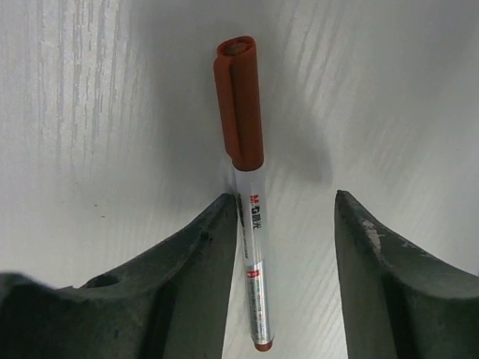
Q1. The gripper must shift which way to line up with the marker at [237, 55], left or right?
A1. Left

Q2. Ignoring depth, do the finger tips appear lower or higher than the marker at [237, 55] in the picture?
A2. Lower

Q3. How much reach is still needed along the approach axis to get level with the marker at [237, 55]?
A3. 13mm

